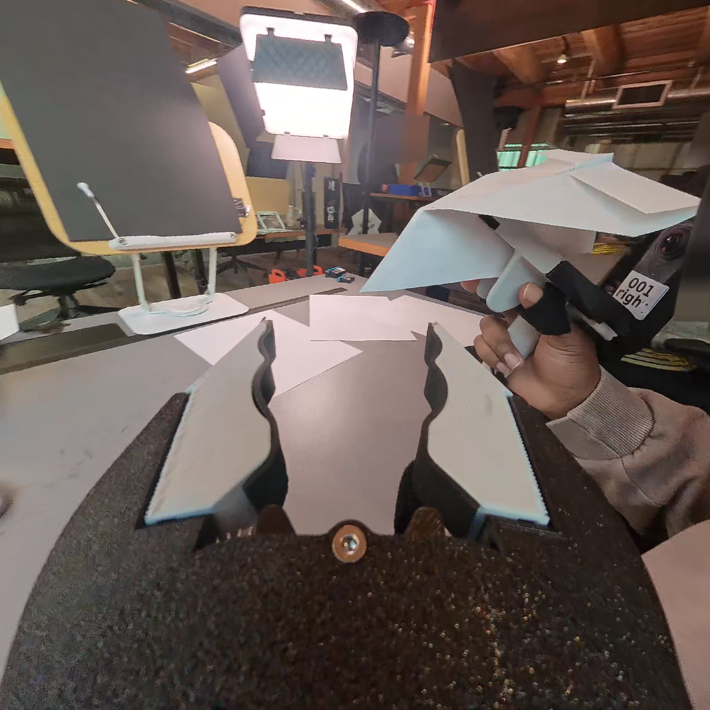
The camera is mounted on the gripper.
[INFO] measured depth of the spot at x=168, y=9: 294 cm.
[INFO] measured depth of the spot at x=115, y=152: 49 cm.
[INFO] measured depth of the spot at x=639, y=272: 25 cm.
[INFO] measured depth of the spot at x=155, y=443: 7 cm.
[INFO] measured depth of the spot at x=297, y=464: 32 cm.
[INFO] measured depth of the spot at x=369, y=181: 298 cm.
